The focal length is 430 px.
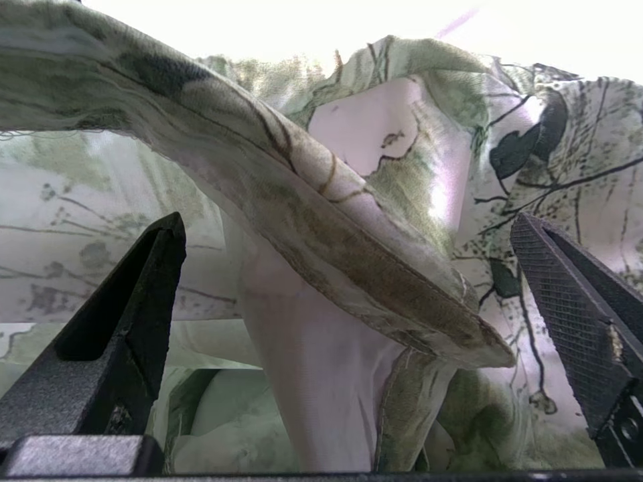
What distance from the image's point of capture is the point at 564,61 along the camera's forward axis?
0.186 metres

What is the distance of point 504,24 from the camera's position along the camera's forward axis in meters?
0.201

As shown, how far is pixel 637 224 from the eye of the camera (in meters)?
0.171

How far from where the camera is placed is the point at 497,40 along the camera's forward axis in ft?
0.663

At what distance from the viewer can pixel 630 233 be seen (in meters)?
0.172
